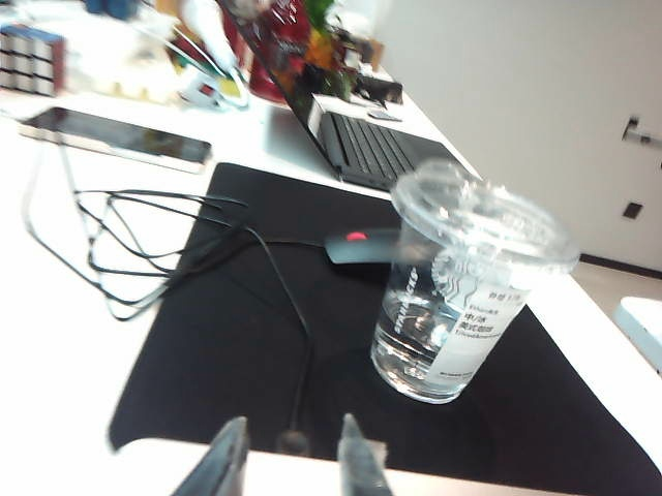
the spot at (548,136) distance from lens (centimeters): 217.0
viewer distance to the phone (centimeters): 45.2
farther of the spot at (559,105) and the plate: Plate not found
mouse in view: YES
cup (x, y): (460,301)
